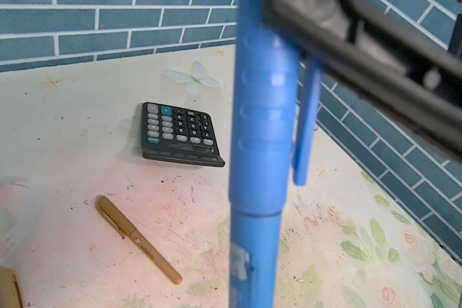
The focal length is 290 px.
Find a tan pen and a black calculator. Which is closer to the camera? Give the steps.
Tan pen: at (106, 208), depth ≈ 35.3 cm
Black calculator: at (177, 131), depth ≈ 45.5 cm
Comparison: 35.3 < 45.5
Answer: tan pen
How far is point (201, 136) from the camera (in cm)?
47.1
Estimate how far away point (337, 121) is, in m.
0.728
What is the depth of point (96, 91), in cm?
47.0
